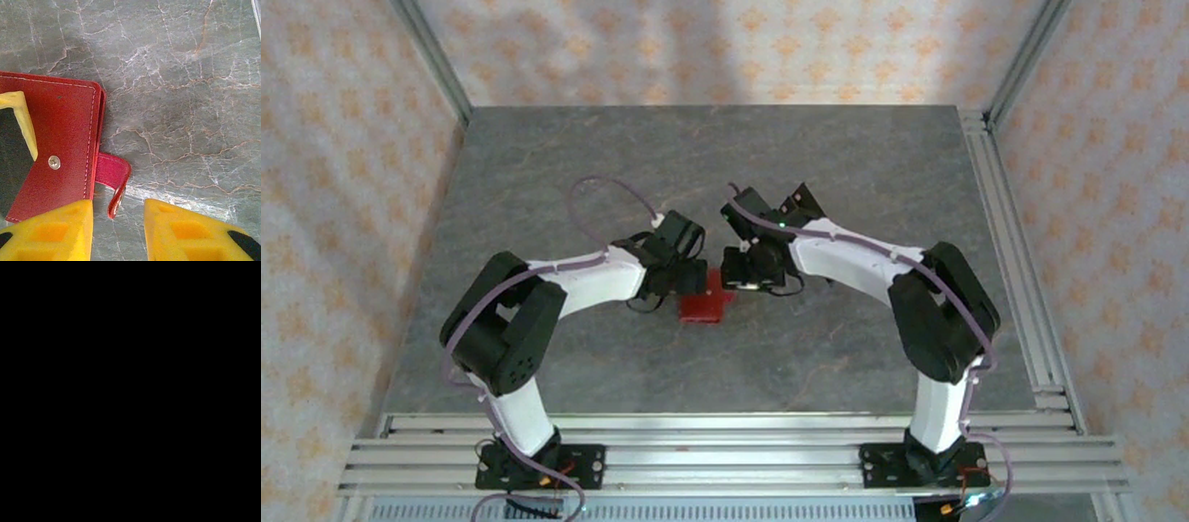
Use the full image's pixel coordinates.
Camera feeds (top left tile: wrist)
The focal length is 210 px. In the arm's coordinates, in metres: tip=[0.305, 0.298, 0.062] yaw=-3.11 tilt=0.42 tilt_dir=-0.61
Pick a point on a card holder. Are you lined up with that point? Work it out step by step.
Card holder: at (63, 120)
Going straight down, the gripper lands at: (141, 171)
Offset right in the picture ≈ -0.044 m
Offset up in the picture ≈ 0.033 m
Picture right, in the arm's axes = (cos(yaw), sin(yaw)) = (cos(-3.11), sin(-3.11)) = (-1.000, -0.032)
Picture up, in the arm's axes = (-sin(yaw), cos(yaw)) = (0.032, -1.000)
Move = offset right * picture right + offset up * picture up = -0.044 * (-1.000, -0.032) + 0.033 * (0.032, -1.000) = (0.045, -0.032) m
New position = tip + move = (0.305, 0.298) + (0.045, -0.032) = (0.350, 0.266) m
Length of the move = sqrt(0.045^2 + (-0.032)^2) = 0.055 m
Lined up (within 0.02 m)? 0.055 >= 0.02, so no
